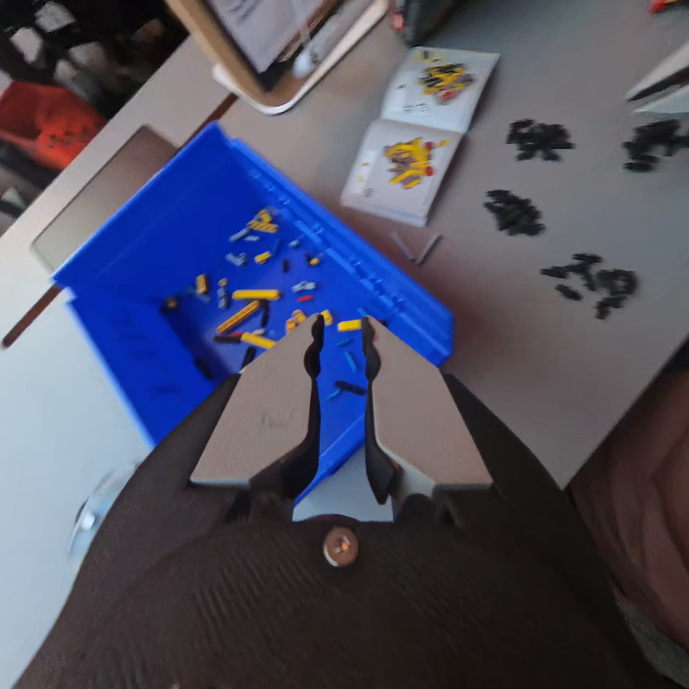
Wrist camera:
**Question:** What's the camera depth reading for the spot at pixel x=212, y=497?
**Answer:** Approx. 2.4 inches.

**Question:** Estimate the distance between the camera and the spot at pixel x=28, y=415.
**Answer:** Approx. 14.3 inches.

**Question:** Which of these two is further from the camera: the spot at pixel x=478, y=12, the spot at pixel x=91, y=58?
**Answer:** The spot at pixel x=91, y=58.

**Question:** Pick the farther one: the spot at pixel x=94, y=390 or the spot at pixel x=224, y=577.
**Answer:** The spot at pixel x=94, y=390.

